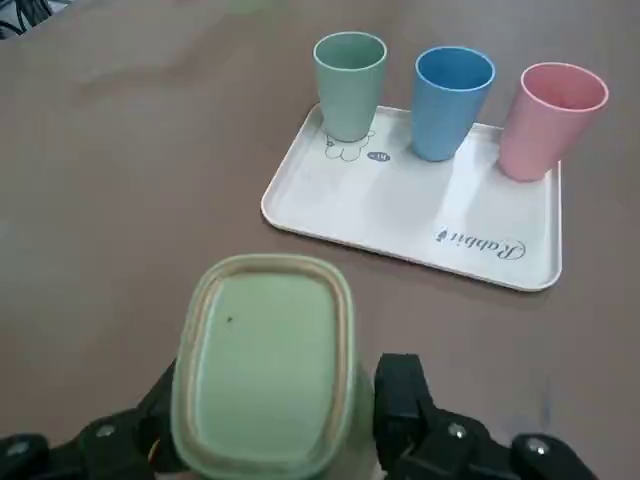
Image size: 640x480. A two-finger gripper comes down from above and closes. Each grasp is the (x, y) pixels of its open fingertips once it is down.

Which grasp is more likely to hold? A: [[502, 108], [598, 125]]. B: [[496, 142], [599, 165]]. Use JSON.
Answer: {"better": "A", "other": "misses"}

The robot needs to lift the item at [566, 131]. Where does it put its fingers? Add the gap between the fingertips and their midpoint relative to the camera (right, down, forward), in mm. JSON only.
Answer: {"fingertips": [[505, 98], [597, 127]], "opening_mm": 90, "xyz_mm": [228, -133, 387]}

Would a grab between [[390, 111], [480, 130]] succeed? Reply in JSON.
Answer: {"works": false, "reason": "slips"}

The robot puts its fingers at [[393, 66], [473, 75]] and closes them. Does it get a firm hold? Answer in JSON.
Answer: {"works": false, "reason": "slips"}

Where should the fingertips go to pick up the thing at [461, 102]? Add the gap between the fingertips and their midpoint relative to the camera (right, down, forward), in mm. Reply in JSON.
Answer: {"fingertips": [[406, 86], [491, 100]], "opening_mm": 90, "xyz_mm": [132, -160, 408]}

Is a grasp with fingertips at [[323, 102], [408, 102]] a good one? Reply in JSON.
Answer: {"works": false, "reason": "slips"}

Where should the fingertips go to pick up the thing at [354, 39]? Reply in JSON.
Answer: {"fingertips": [[309, 75], [389, 75]]}

